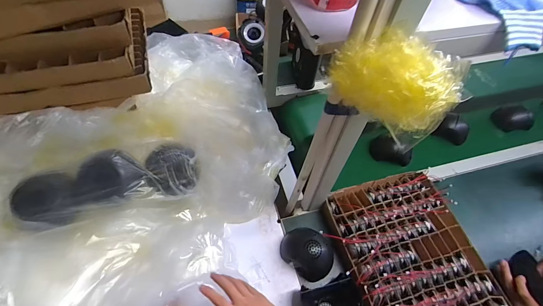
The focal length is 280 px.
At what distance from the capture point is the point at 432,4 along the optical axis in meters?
0.443

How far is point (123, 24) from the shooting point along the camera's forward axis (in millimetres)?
567

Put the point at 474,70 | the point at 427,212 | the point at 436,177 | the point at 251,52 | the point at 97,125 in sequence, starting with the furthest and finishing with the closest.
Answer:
the point at 474,70
the point at 251,52
the point at 436,177
the point at 427,212
the point at 97,125

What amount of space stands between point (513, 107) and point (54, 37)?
140.6 cm

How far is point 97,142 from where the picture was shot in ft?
2.313

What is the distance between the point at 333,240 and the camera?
703mm

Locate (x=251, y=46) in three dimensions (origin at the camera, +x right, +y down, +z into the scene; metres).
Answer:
(-0.075, -0.393, 1.031)

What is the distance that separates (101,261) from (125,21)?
1.565 ft

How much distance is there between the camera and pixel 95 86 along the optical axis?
1.990 feet

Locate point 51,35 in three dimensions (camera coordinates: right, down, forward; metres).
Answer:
(-0.423, -0.225, 0.536)

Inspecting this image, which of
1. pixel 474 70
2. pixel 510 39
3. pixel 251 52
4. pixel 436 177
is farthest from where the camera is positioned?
pixel 474 70

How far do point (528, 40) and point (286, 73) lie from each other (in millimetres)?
804

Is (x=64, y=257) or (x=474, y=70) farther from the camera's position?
(x=474, y=70)

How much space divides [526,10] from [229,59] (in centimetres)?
68.4

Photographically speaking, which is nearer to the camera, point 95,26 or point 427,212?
point 95,26

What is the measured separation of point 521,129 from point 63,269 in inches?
55.34

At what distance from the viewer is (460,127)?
91.7 centimetres

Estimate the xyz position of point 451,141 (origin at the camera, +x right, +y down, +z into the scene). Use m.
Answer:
(0.600, -0.038, 0.928)

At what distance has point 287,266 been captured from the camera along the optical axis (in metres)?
0.682

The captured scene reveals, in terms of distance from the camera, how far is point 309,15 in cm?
43.8

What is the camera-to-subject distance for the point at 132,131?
0.704m

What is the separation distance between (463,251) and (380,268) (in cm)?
22.5

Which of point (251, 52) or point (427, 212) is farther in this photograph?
point (251, 52)
